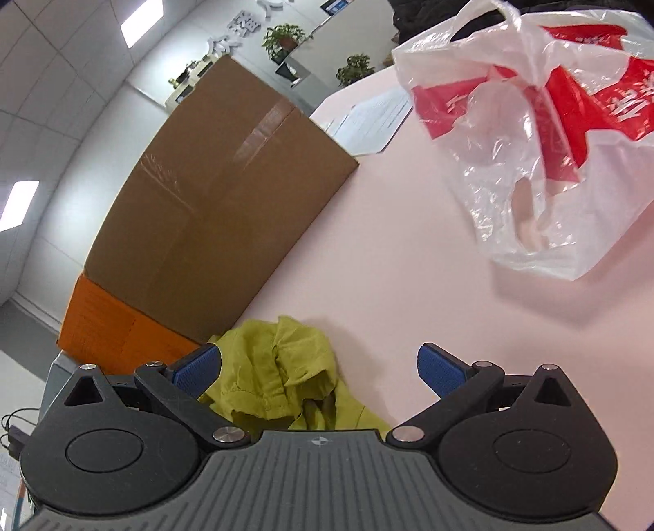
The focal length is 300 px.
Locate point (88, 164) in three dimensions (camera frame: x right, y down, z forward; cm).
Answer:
(-279.9, -134.1, 277.1)

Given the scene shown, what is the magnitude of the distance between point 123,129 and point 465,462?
4.085m

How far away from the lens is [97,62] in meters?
1.880

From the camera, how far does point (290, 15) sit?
3.052 m

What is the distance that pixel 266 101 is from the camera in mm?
388

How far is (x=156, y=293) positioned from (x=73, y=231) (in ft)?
12.177

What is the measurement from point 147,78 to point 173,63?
0.370m

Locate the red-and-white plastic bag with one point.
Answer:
[531,135]

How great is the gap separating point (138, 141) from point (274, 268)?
3578mm

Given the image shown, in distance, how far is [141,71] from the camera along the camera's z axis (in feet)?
8.848

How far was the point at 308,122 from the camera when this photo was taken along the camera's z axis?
0.420 meters

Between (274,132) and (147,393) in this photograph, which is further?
(274,132)

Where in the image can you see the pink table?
[409, 286]

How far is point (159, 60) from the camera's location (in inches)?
107.44

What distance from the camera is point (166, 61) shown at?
2763 millimetres

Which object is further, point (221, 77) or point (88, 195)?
point (88, 195)

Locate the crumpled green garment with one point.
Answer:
(282,376)

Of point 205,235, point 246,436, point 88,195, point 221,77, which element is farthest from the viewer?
point 88,195

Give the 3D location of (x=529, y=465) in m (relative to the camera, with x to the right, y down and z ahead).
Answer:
(0.041, 0.037, 0.039)

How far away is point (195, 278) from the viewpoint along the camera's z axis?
0.462 m

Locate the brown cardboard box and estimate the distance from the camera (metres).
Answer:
(221,213), 0.433 metres
